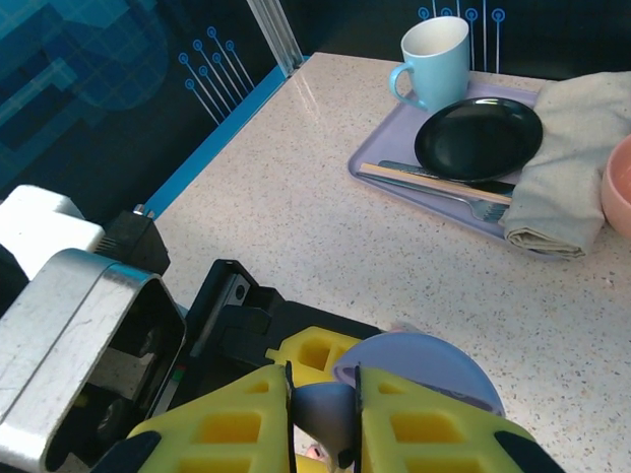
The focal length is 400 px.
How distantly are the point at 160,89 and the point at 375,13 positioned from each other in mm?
381

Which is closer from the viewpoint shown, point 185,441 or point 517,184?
point 185,441

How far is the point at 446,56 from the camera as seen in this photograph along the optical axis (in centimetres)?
48.3

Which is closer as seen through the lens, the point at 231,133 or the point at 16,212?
the point at 16,212

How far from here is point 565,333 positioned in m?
0.357

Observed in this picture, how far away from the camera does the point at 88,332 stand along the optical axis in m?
0.077

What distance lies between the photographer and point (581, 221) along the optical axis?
37.2 cm

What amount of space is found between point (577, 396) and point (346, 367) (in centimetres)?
31.7

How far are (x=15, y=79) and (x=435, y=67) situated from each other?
556 millimetres

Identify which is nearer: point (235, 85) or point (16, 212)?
point (16, 212)

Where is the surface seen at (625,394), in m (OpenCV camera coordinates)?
(0.252, 0.129, 0.317)

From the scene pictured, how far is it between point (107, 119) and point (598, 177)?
0.676 meters

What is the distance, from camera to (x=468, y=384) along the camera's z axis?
102mm

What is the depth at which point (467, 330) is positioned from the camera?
15.36 inches

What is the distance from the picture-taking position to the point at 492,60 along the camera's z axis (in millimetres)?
573

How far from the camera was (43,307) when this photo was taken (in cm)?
8.0

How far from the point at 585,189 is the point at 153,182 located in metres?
0.663

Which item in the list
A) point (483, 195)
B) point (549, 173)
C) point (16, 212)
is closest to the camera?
point (16, 212)

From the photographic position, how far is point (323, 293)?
18.64 inches

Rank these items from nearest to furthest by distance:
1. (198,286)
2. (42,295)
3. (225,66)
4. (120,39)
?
1. (42,295)
2. (198,286)
3. (120,39)
4. (225,66)

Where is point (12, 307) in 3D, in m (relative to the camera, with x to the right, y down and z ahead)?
(-0.062, 0.014, 0.081)

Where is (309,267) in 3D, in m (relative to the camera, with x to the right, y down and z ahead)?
(-0.008, 0.039, 0.503)
